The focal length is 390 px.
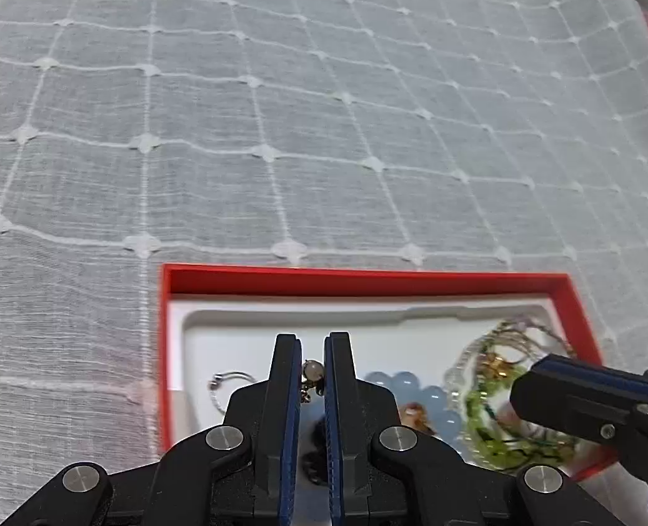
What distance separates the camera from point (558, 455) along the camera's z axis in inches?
6.35

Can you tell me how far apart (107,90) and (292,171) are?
0.431 ft

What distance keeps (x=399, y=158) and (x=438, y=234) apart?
65mm

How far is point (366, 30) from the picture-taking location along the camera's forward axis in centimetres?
43.2

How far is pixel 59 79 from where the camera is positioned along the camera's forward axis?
24.3 centimetres

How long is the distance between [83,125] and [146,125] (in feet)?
0.126

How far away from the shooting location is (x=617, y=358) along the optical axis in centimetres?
26.4

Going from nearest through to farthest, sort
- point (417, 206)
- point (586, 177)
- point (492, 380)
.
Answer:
point (492, 380) < point (417, 206) < point (586, 177)

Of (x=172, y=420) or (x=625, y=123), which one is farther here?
(x=625, y=123)

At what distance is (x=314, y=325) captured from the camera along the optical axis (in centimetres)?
16.3

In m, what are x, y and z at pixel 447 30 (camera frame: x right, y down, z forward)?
(0.153, -0.281, 0.494)

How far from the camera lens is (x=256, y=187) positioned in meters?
0.245

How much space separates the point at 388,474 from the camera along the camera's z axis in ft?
0.253

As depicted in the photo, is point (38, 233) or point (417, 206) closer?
point (38, 233)

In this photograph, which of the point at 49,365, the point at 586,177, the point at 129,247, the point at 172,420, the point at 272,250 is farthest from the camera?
the point at 586,177

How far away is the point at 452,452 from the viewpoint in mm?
79

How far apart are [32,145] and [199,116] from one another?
10.4 cm

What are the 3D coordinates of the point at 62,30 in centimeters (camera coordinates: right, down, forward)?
(-20.0, -17.2, 27.4)

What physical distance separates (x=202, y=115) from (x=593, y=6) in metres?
0.625

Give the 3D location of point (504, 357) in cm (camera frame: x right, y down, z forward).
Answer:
(7.7, 4.2, 18.4)

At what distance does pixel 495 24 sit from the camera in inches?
21.21

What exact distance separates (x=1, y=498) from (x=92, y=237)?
0.125m

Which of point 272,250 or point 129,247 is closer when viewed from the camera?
point 129,247
